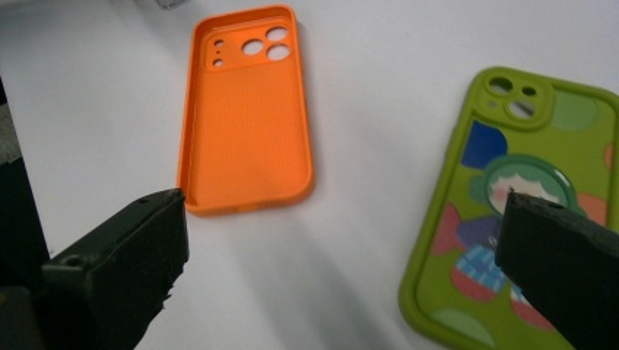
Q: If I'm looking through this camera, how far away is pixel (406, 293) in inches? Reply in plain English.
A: The depth is 5.3 in.
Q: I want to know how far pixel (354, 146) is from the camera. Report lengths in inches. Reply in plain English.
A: Depth: 7.2 in.
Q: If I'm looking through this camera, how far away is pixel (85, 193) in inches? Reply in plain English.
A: Estimated at 7.7 in.
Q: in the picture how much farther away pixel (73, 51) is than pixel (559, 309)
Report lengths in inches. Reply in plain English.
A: Close to 7.4 in.
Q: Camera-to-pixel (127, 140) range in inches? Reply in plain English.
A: 8.3 in, roughly.
